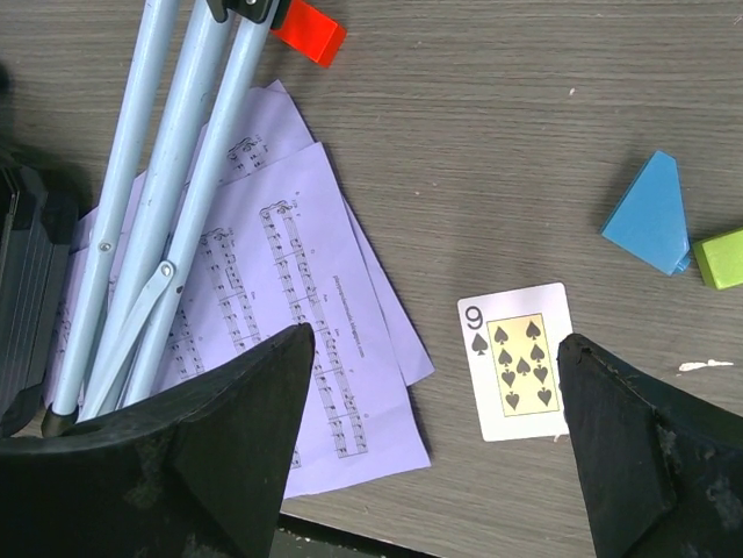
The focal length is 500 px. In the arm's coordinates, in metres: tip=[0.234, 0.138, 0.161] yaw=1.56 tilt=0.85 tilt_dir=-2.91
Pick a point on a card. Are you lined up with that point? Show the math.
Card: at (518, 363)
Going straight down, the gripper lands at: (506, 294)
Gap right in the picture ≈ 0.007 m
Gap up in the picture ≈ -0.040 m
Picture right, in the arm's axes = (cos(yaw), sin(yaw)) = (cos(1.56), sin(1.56)) = (0.011, 1.000)
Picture up, in the arm's axes = (-sin(yaw), cos(yaw)) = (-1.000, 0.011)
Move = gap right × picture right + gap up × picture up = 0.007 × (0.011, 1.000) + (-0.040) × (-1.000, 0.011) = (0.040, 0.007) m
Target = tip + move = (0.234, 0.138) + (0.040, 0.007) = (0.274, 0.145) m
Distance to move = √(0.040² + 0.007²) = 0.041 m
Lined up (within 0.02 m)? 0.041 ≥ 0.02, so no
